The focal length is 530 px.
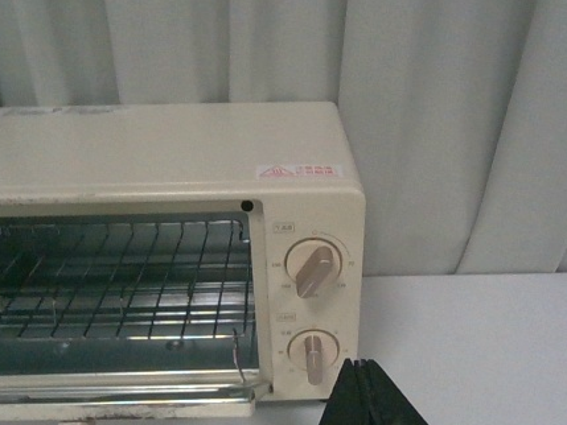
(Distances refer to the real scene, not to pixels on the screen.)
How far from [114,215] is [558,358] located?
410 millimetres

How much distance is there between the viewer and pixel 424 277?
0.59 meters

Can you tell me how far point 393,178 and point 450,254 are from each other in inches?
4.76

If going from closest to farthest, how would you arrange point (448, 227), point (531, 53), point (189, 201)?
point (189, 201) → point (531, 53) → point (448, 227)

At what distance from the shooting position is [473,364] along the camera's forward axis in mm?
468

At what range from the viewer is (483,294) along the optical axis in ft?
1.85

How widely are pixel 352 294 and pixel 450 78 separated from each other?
24.8 cm

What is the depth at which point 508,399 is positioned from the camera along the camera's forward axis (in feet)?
1.41

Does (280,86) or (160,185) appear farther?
(280,86)

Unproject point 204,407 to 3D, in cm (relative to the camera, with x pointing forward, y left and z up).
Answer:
(25.7, 4.0, -9.8)

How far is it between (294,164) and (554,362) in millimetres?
318

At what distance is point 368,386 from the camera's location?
8.7 cm

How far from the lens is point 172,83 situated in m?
0.48

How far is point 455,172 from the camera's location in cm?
53.3

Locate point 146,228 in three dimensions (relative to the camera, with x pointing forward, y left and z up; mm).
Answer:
(539, 140, -17)

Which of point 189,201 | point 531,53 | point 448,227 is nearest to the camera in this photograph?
point 189,201

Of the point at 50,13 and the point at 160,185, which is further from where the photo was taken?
the point at 50,13

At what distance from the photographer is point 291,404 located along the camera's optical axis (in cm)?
42.6

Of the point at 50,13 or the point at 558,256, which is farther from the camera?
the point at 558,256

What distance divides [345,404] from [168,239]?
477 millimetres

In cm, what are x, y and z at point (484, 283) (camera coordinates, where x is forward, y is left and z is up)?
(58.3, -22.7, -8.0)

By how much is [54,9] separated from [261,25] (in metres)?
0.17

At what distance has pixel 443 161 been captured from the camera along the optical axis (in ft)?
1.73
